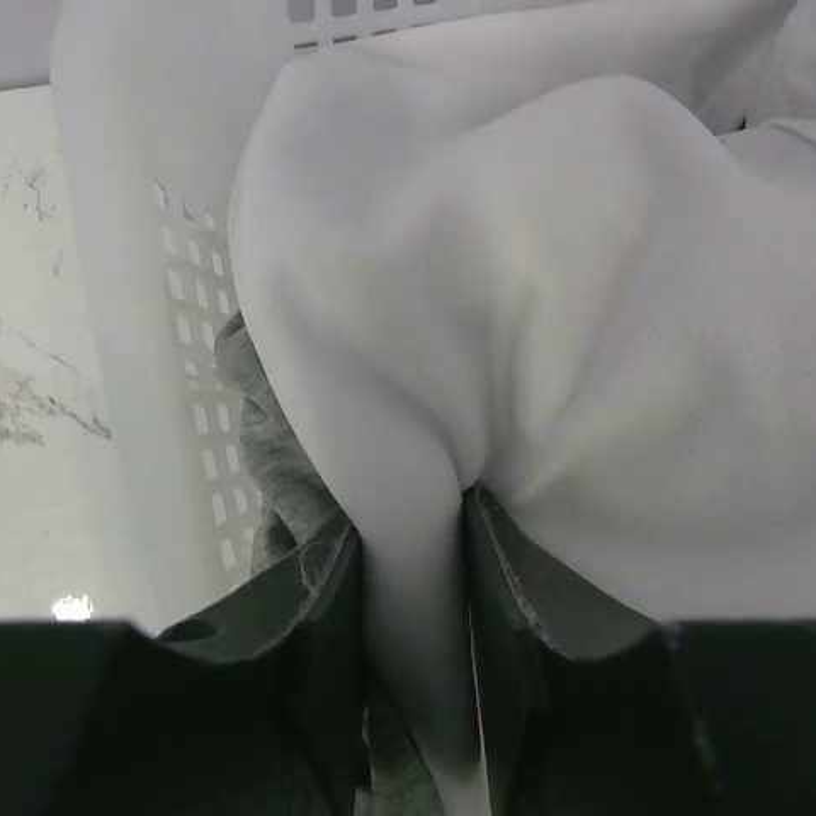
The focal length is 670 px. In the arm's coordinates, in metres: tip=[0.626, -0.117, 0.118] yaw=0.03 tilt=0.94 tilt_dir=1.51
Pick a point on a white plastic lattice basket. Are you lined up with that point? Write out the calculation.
White plastic lattice basket: at (160, 80)
Spot straight below the gripper: (418, 502)
Gap right in the picture ≈ -0.057 m
Gap up in the picture ≈ 0.094 m
Picture right, in the arm's axes = (cos(yaw), sin(yaw)) = (cos(0.03), sin(0.03)) = (1.000, 0.030)
Picture up, in the arm's axes = (-sin(yaw), cos(yaw)) = (-0.030, 1.000)
Move = gap right × picture right + gap up × picture up = -0.057 × (1.000, 0.030) + 0.094 × (-0.030, 1.000) = (-0.060, 0.092) m
Goal = tip + move = (0.626, -0.117) + (-0.060, 0.092) = (0.566, -0.025) m
Distance to move = √((-0.060)² + 0.092²) = 0.110 m
Lined up (within 0.02 m)? 0.110 ≥ 0.02, so no
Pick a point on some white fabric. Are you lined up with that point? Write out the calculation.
White fabric: at (689, 340)
Spot straight below the gripper: (418, 502)
Gap right in the picture ≈ 0.058 m
Gap up in the picture ≈ 0.034 m
Picture right, in the arm's axes = (cos(yaw), sin(yaw)) = (cos(0.03), sin(0.03)) = (1.000, 0.030)
Picture up, in the arm's axes = (-sin(yaw), cos(yaw)) = (-0.030, 1.000)
Move = gap right × picture right + gap up × picture up = 0.058 × (1.000, 0.030) + 0.034 × (-0.030, 1.000) = (0.057, 0.036) m
Goal = tip + move = (0.626, -0.117) + (0.057, 0.036) = (0.683, -0.081) m
Distance to move = √(0.057² + 0.036²) = 0.067 m
Lined up (within 0.02 m)? 0.067 ≥ 0.02, so no
